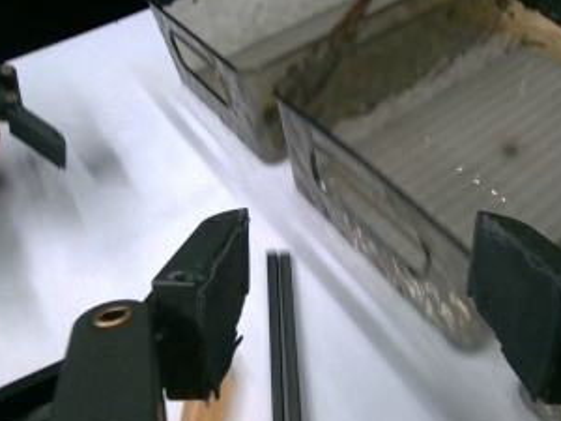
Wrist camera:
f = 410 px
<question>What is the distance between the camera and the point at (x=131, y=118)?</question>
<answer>about 35.2 centimetres</answer>
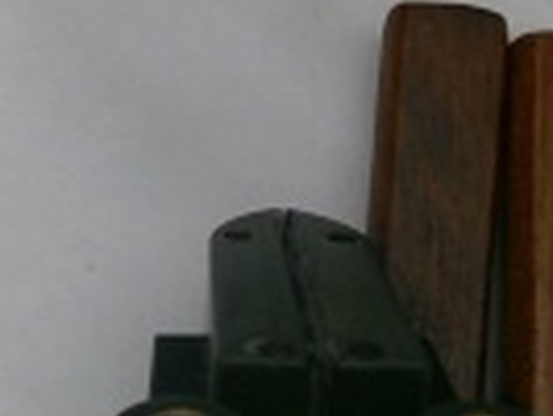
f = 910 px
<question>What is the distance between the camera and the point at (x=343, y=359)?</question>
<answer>about 7.4 centimetres</answer>
